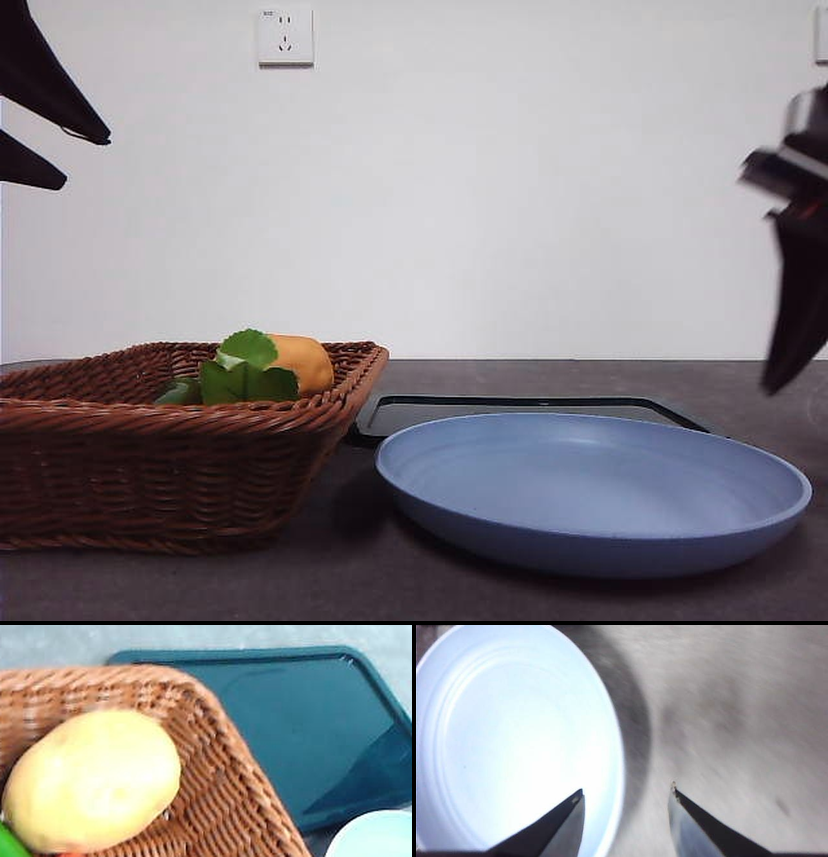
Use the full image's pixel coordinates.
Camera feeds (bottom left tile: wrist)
length (the tan-yellow potato seen at (93, 781)): 9 centimeters
depth of the brown wicker basket seen at (230, 779): 34 centimeters
width (the tan-yellow potato seen at (93, 781)): 6 centimeters
